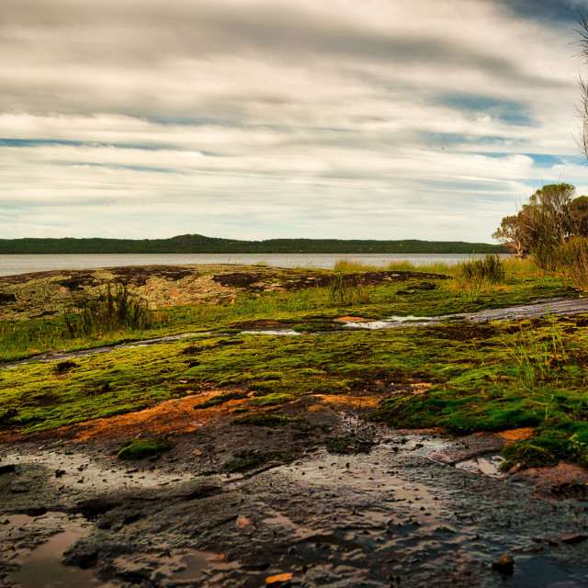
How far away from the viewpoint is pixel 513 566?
168cm

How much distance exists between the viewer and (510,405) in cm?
332

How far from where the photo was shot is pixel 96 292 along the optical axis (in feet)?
44.0

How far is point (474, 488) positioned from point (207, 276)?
516 inches

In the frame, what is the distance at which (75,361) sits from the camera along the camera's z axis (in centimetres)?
686

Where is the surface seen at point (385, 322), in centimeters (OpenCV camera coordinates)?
(164, 50, 896)

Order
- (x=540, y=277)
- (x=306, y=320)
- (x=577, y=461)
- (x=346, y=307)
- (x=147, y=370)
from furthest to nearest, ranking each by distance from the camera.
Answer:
(x=540, y=277) → (x=346, y=307) → (x=306, y=320) → (x=147, y=370) → (x=577, y=461)

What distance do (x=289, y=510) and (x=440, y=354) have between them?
3.60 metres

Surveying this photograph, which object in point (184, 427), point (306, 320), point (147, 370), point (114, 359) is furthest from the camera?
point (306, 320)

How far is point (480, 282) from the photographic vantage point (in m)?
13.1

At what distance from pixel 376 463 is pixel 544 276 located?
13067 mm

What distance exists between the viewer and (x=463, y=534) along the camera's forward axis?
1.91 meters

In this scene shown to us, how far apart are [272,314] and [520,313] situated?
4.95 m

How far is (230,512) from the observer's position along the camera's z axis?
223cm

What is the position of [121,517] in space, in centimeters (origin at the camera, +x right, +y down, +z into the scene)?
(-78, 102, 227)

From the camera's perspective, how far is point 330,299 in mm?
12016

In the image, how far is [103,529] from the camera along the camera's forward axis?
218 cm

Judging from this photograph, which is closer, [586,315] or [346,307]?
[586,315]

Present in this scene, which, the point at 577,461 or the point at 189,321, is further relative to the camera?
the point at 189,321

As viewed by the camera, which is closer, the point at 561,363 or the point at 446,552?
the point at 446,552

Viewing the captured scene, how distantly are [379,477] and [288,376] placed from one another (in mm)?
2394

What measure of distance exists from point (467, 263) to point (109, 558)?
45.7 feet

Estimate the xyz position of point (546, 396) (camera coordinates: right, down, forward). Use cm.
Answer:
(172, 70, 341)
